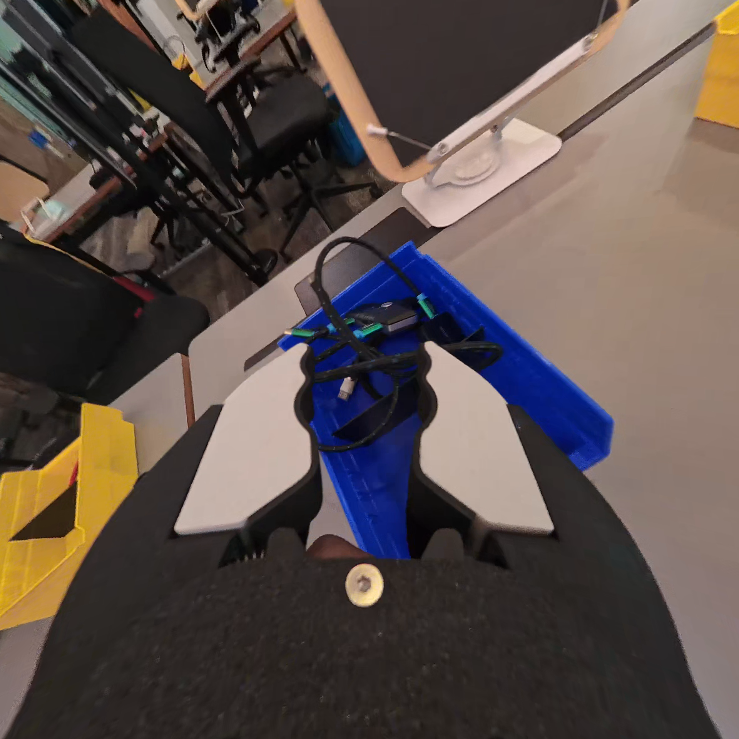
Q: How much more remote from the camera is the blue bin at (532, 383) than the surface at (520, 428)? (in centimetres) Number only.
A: 21.0
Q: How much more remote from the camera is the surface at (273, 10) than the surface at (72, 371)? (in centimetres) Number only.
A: 46.0
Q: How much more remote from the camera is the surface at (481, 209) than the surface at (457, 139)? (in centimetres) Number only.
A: 11.6
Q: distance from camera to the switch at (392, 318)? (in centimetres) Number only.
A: 33.3
